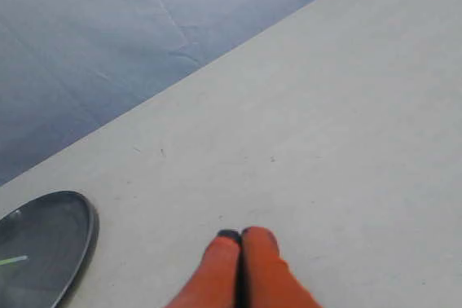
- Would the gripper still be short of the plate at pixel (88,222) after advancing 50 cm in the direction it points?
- No
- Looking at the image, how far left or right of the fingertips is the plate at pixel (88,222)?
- 18.1 cm to the left
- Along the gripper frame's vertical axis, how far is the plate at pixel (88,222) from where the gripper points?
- 17.3 cm down
